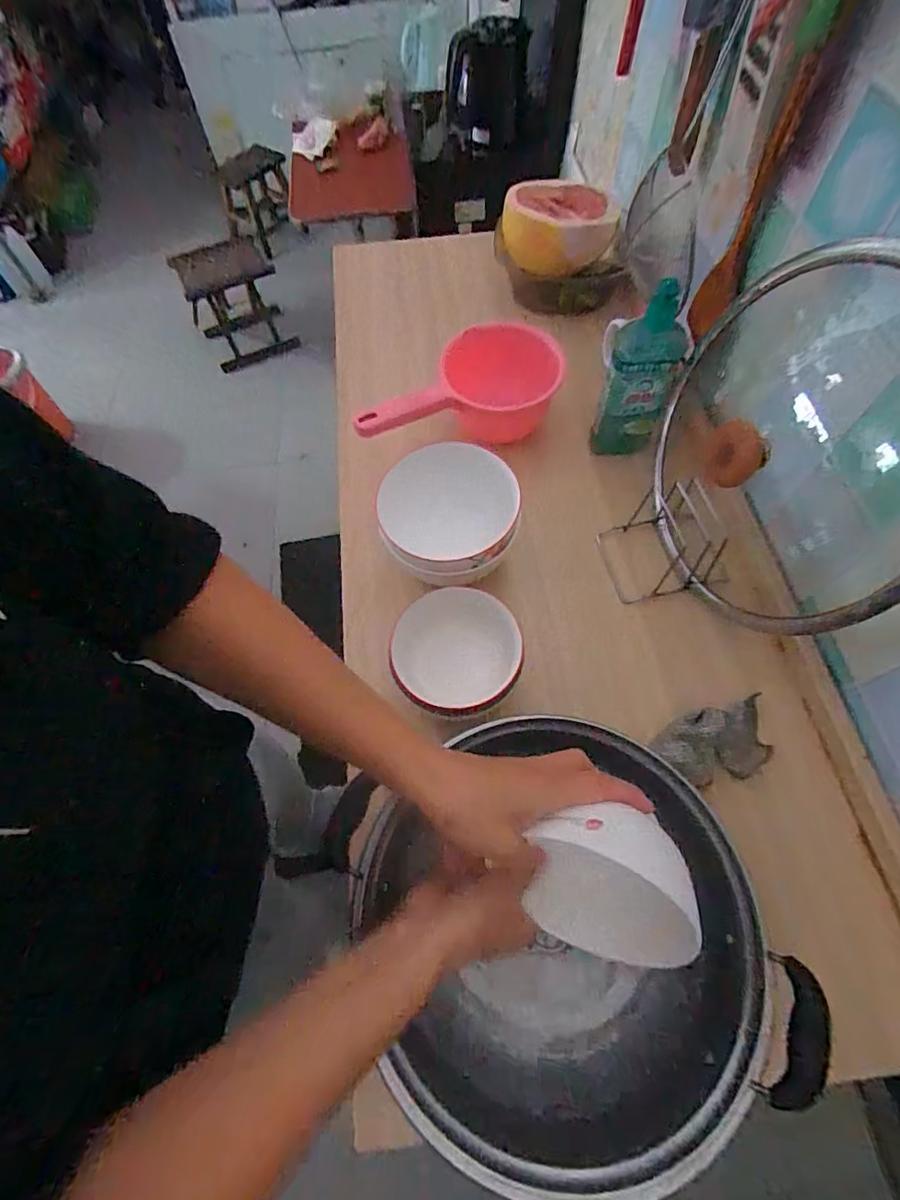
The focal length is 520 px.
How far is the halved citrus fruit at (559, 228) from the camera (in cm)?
78.3
